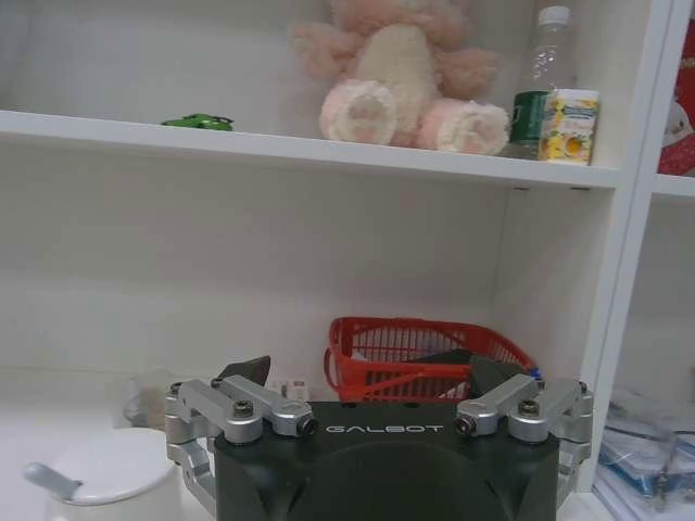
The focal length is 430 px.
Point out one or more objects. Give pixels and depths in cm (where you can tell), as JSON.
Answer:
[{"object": "white lidded cup", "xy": [102, 483], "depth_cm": 28.5}, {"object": "clear green-labelled bottle", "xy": [540, 75]}, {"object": "red basket", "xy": [422, 359]}]

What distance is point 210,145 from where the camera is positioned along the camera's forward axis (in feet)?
1.24

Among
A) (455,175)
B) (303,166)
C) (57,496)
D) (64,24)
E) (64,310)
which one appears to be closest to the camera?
(57,496)

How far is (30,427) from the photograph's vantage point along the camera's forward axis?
1.650 ft

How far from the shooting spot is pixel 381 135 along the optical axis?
1.387 ft

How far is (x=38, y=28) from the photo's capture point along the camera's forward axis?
0.56 meters

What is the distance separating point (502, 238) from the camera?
65.5 cm

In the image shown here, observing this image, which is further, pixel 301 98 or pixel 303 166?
pixel 301 98

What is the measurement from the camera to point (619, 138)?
410 millimetres

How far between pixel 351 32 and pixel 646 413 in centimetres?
66.8

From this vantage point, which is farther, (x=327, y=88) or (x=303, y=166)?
(x=327, y=88)

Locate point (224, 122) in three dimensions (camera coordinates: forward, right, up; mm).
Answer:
(453, -132, 153)

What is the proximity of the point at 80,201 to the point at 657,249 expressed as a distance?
2.889ft

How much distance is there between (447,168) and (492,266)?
31.5cm

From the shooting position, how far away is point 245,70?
590mm

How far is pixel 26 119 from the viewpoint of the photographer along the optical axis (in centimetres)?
37.2

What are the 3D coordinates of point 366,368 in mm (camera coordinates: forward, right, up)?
(485, 20, -116)

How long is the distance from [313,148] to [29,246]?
0.49 meters
